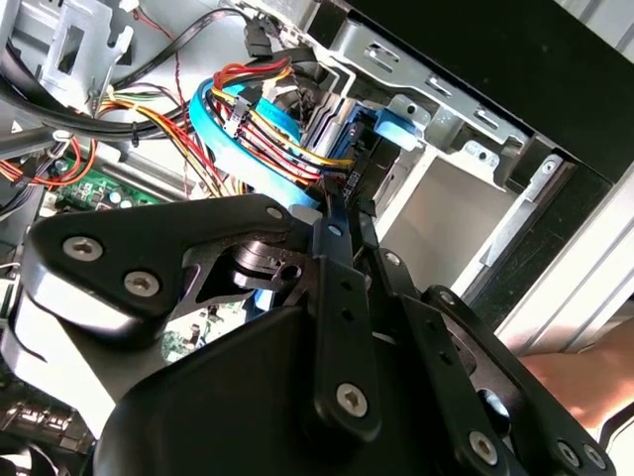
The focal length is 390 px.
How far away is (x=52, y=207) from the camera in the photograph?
0.279 meters

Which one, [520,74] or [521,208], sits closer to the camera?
[520,74]

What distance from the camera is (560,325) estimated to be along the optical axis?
0.394m

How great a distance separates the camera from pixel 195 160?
23.6cm

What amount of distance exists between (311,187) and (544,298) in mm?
330

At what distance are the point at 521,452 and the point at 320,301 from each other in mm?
55

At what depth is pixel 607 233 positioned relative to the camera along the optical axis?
359 mm

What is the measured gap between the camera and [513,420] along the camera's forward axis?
93mm

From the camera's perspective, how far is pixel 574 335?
0.399 meters

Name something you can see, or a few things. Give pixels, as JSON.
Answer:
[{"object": "blue cable", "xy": [223, 134]}, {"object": "disk", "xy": [326, 127]}]

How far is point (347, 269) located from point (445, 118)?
0.092m

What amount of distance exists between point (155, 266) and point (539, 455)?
0.287 ft

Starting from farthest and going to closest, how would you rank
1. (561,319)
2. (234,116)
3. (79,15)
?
(561,319)
(79,15)
(234,116)

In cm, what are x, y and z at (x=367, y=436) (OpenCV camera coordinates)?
(0.8, 3.1, 6.0)

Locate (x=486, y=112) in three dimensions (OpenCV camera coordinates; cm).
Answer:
(6.3, -4.5, 14.3)

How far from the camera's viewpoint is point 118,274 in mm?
69

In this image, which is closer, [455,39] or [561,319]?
[455,39]

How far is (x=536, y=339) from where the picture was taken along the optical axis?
1.305 feet
